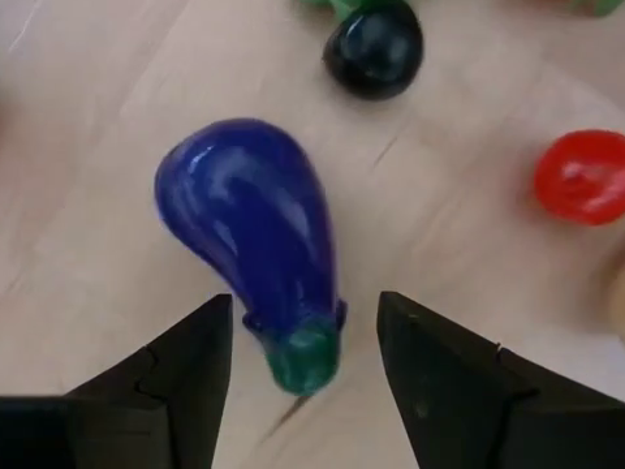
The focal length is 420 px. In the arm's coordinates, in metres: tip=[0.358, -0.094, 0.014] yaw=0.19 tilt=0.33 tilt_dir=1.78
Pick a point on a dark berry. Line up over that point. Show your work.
Dark berry: pixel (373, 47)
Spot straight below the gripper: (295, 312)
Gap right in the image ≈ 0.019 m
Gap up in the image ≈ 0.067 m
Image right, in the arm's axes = (cos(yaw), sin(yaw)) = (cos(0.19), sin(0.19)) = (0.982, 0.189)
Image up, in the arm's axes = (-sin(yaw), cos(yaw)) = (-0.189, 0.982)
Move = gap right × image right + gap up × image up = 0.019 × (0.982, 0.189) + 0.067 × (-0.189, 0.982) = (0.006, 0.069) m
New position = tip + move = (0.358, -0.094) + (0.006, 0.069) = (0.364, -0.025) m
Distance to move = √(0.006² + 0.069²) = 0.069 m
Already lined up (within 0.02 m)? 0.069 ≥ 0.02, so no
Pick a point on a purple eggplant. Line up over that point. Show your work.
Purple eggplant: pixel (253, 223)
Spot straight below the gripper: (295, 312)
Gap right in the image ≈ -0.011 m
Gap up in the image ≈ 0.023 m
Image right, in the arm's axes = (cos(yaw), sin(yaw)) = (cos(0.19), sin(0.19)) = (0.982, 0.189)
Image up, in the arm's axes = (-sin(yaw), cos(yaw)) = (-0.189, 0.982)
Move = gap right × image right + gap up × image up = -0.011 × (0.982, 0.189) + 0.023 × (-0.189, 0.982) = (-0.015, 0.021) m
New position = tip + move = (0.358, -0.094) + (-0.015, 0.021) = (0.343, -0.073) m
Distance to move = √((-0.015)² + 0.021²) = 0.026 m
Already lined up (within 0.02 m)? 0.026 ≥ 0.02, so no
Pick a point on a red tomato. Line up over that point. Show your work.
Red tomato: pixel (589, 176)
Spot straight below the gripper: (295, 312)
Gap right in the image ≈ 0.072 m
Gap up in the image ≈ 0.034 m
Image right, in the arm's axes = (cos(yaw), sin(yaw)) = (cos(0.19), sin(0.19)) = (0.982, 0.189)
Image up, in the arm's axes = (-sin(yaw), cos(yaw)) = (-0.189, 0.982)
Move = gap right × image right + gap up × image up = 0.072 × (0.982, 0.189) + 0.034 × (-0.189, 0.982) = (0.064, 0.047) m
New position = tip + move = (0.358, -0.094) + (0.064, 0.047) = (0.422, -0.047) m
Distance to move = √(0.064² + 0.047²) = 0.079 m
Already lined up (within 0.02 m)? 0.079 ≥ 0.02, so no
